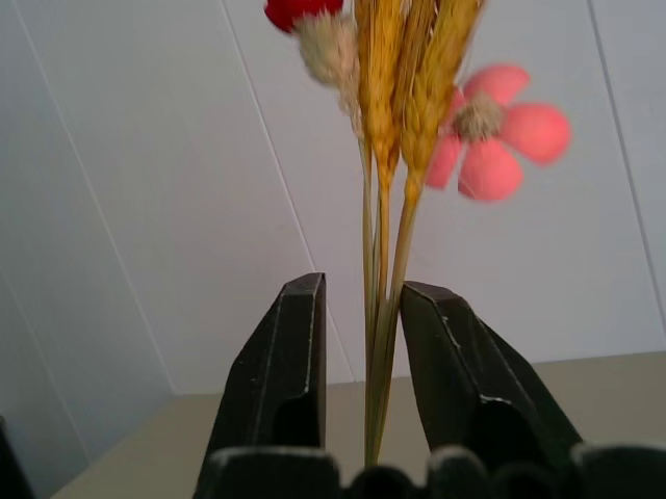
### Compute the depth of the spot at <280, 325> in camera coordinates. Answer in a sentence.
It's roughly 2.8 inches from the lens.

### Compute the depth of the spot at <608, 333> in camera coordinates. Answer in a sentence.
It's roughly 18.2 inches from the lens.

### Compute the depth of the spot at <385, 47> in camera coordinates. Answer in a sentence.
It's roughly 4.0 inches from the lens.

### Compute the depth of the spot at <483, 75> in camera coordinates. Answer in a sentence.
It's roughly 16.8 inches from the lens.

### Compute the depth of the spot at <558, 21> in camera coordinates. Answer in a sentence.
It's roughly 15.5 inches from the lens.

